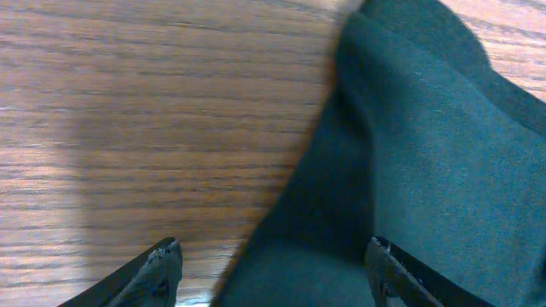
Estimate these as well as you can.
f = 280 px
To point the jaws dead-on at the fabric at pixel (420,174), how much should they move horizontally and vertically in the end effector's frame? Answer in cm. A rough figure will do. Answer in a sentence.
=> Move 5 cm right and 2 cm up.
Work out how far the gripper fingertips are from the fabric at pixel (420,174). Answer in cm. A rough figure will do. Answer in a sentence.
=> It's 6 cm.
